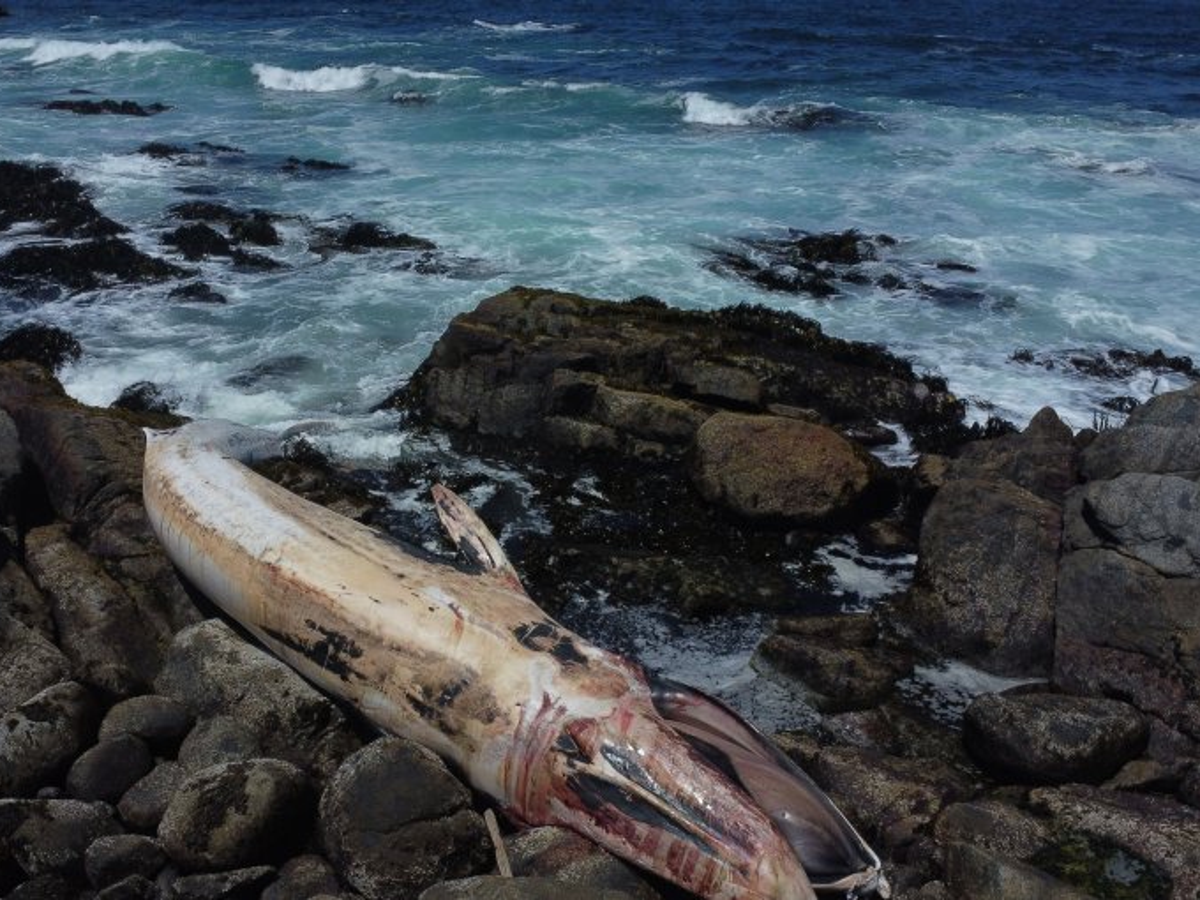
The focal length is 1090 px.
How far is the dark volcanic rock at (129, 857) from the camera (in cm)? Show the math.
Opposite edges: (83, 868), (163, 853)
True size ≈ 39.5 cm
Size in the image = sqrt((163 - 83)^2 + (868 - 853)^2) = 81 px
Distance = focal length * true size / size in the image = 1090 * 39.5 / 81 = 531.5 cm
